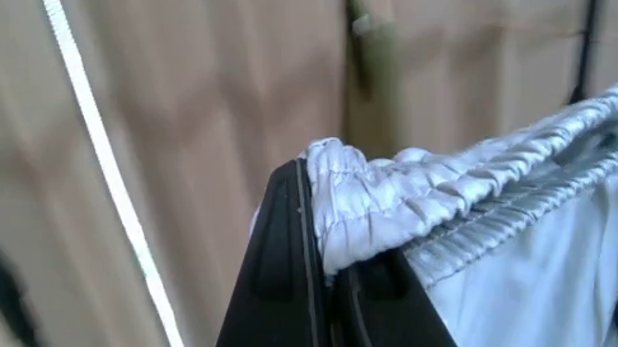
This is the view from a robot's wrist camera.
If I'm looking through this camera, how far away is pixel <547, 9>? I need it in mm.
Its depth is about 780 mm.

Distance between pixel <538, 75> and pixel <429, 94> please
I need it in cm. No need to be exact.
About 25 cm apart.

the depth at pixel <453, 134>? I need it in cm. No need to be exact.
It's roughly 79 cm from the lens.

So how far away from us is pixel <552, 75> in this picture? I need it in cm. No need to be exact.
The camera is 83 cm from pixel <552, 75>.

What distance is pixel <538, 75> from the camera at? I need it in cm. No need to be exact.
It's about 82 cm away.

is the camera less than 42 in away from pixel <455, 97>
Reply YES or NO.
YES

